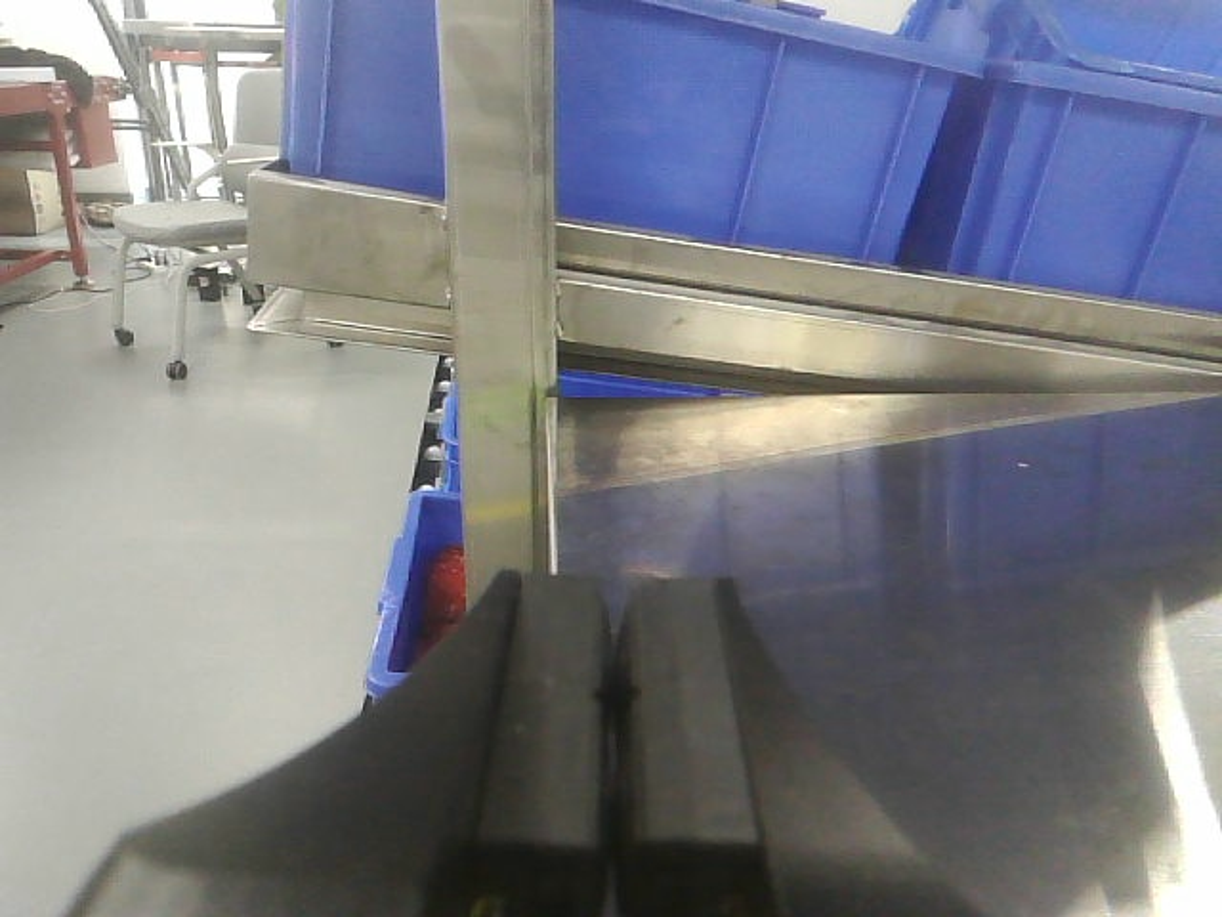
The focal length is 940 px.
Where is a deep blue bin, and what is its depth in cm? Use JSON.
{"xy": [1075, 180], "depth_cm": 66.4}
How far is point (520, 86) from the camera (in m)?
0.526
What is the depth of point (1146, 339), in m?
0.677
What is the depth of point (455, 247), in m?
0.557
